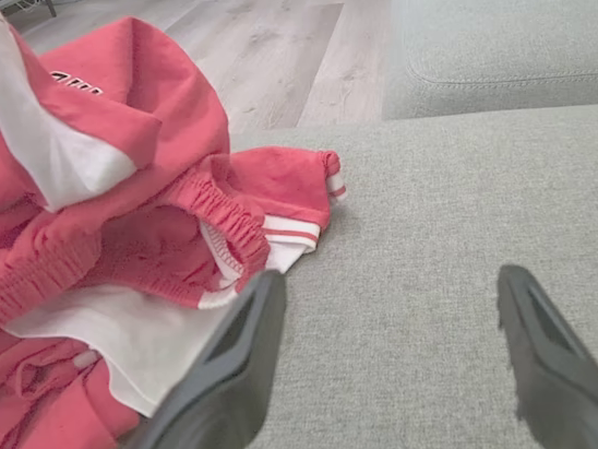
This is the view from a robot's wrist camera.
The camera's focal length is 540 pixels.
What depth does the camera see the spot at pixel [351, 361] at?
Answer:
0.218 m
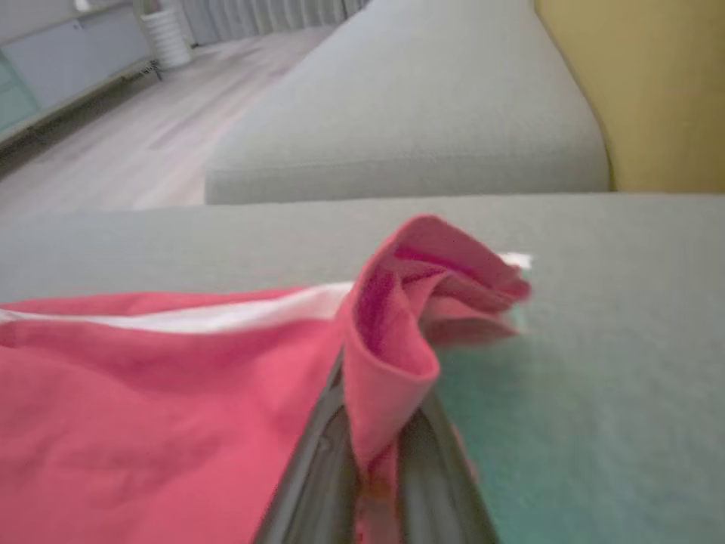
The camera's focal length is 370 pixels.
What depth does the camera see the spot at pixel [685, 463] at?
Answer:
0.126 m
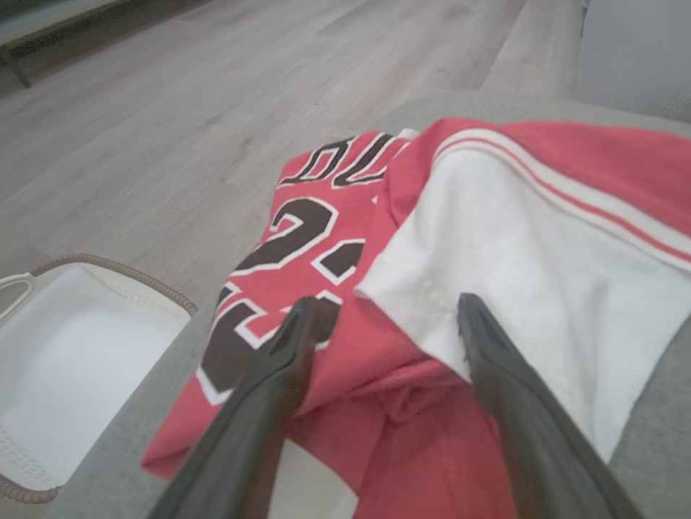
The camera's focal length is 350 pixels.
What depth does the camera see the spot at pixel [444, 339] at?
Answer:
0.091 m
